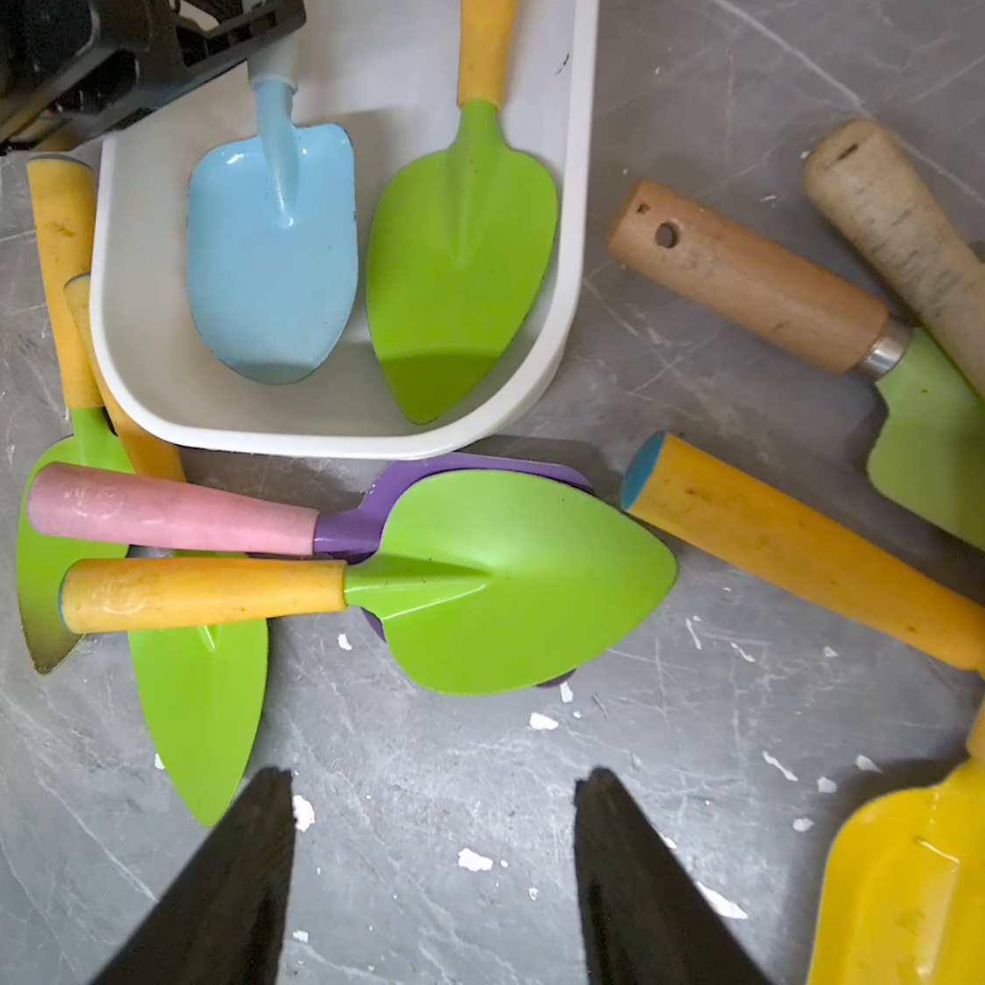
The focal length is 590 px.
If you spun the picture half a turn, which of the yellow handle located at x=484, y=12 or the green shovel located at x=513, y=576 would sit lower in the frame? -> The yellow handle.
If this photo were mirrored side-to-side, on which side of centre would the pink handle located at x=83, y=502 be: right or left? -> Right.
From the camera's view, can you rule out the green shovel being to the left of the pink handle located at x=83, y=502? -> Yes.
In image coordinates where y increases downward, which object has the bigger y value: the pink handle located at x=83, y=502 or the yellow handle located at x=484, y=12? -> The pink handle.
